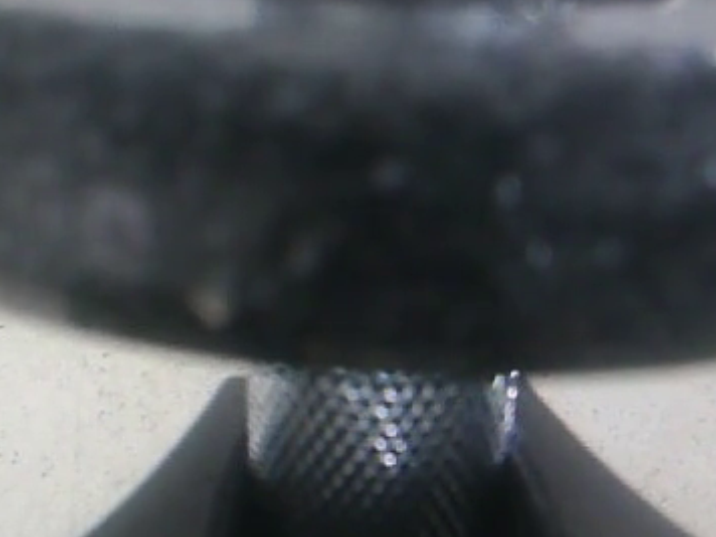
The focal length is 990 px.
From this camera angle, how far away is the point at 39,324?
0.26 meters

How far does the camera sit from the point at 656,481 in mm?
233

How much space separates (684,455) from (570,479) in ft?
0.50

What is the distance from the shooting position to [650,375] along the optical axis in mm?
242

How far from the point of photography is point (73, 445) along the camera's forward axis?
0.25 metres

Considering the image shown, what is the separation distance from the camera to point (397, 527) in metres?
0.10

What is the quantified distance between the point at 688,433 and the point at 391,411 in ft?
0.54

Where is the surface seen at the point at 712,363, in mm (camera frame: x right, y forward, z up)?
(86, 242, -23)

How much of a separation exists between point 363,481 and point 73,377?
0.17m

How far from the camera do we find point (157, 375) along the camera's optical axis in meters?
0.25

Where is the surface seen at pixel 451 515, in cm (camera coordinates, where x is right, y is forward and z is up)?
(0.9, 9.8, -2.4)

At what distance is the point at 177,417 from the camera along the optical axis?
0.25 m

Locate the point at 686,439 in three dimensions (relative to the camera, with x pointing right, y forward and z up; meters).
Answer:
(0.078, 0.236, -0.040)

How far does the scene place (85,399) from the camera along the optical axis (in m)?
0.25

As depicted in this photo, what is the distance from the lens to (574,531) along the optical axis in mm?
83
